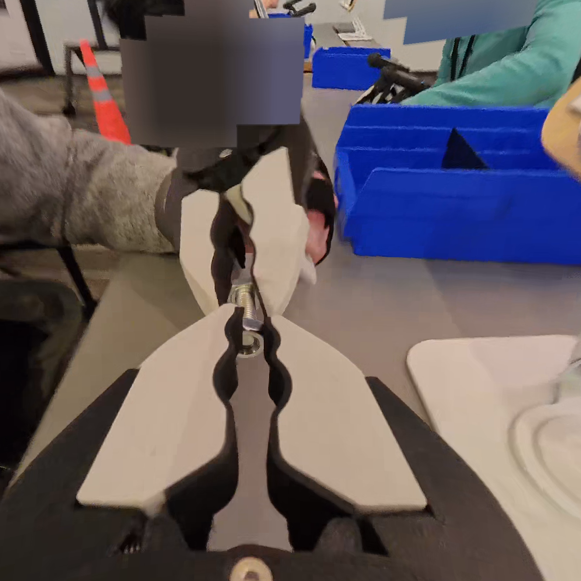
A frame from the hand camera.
1. Now find how far pixel <472, 289> is from pixel <514, 500>. I need it in inches.
9
2. Checking: how far is pixel <472, 289> from my camera right now (inches)?
15
3. From this vantage point, how far off is pixel <327, 39> (inches)?
88
4. how far away is pixel <383, 531> from pixel <76, 384>
I need it in inches.
11
5. I need to know: is pixel <76, 384> nearer the camera than pixel <383, 531> is? Return a boolean.
False
